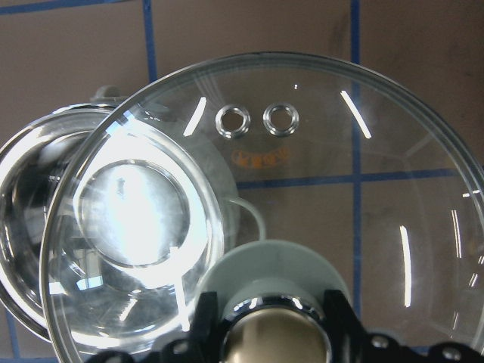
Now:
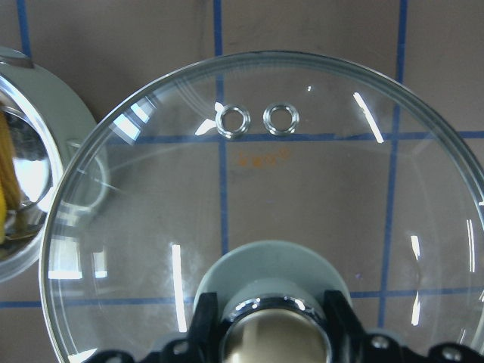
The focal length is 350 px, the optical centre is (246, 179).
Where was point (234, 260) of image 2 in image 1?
moved
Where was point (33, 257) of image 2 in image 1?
hidden
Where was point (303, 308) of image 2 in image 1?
moved
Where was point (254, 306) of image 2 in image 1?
moved
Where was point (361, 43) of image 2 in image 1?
out of view
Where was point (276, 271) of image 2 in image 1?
moved
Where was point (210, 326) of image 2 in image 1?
on the gripper
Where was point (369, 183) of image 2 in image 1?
out of view
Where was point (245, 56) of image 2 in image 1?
moved
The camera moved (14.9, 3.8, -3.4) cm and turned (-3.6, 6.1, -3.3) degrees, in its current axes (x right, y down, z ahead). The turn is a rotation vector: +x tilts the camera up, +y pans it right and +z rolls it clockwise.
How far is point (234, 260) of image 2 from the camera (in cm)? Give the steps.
In image 1: it moved, so can't triangulate
Depth: about 15.9 cm
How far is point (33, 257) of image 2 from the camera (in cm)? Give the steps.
In image 1: hidden, so can't triangulate
Depth: about 40.3 cm
